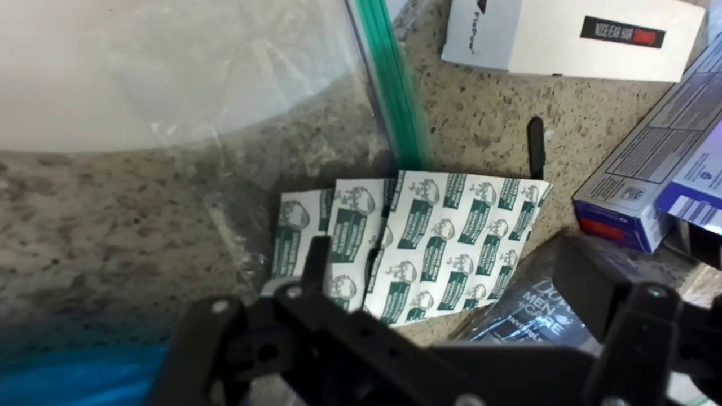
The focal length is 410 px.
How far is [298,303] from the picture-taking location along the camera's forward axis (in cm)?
11.1

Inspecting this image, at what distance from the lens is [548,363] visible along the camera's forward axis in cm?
9.0

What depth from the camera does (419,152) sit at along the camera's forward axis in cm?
21.2

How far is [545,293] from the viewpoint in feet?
0.946

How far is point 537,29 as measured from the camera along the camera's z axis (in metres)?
0.167

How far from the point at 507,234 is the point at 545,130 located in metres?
0.070

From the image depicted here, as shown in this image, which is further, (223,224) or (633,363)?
(223,224)

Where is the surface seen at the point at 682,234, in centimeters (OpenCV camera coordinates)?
(20.6, 2.0, 26.8)

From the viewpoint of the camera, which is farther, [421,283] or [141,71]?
[421,283]

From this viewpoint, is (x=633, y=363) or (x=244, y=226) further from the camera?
(x=244, y=226)

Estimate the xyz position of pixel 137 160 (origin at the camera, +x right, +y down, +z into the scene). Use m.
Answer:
(-0.079, -0.015, 0.145)

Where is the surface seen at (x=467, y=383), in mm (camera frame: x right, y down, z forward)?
(19, 32, 74)

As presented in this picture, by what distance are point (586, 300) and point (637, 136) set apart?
23.6 centimetres

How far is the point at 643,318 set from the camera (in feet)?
0.314

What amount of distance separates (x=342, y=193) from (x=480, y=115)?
0.095 meters

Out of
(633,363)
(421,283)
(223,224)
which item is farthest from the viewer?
(421,283)

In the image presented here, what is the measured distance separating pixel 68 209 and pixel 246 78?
0.247 ft

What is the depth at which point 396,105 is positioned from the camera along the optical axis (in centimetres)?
19.0

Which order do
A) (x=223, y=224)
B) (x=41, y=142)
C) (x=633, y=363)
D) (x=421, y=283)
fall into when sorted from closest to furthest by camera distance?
(x=633, y=363)
(x=41, y=142)
(x=223, y=224)
(x=421, y=283)

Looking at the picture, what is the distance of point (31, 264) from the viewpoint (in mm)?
138

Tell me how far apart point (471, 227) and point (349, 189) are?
0.090 meters

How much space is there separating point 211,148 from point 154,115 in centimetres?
2.2

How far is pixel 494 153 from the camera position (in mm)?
245
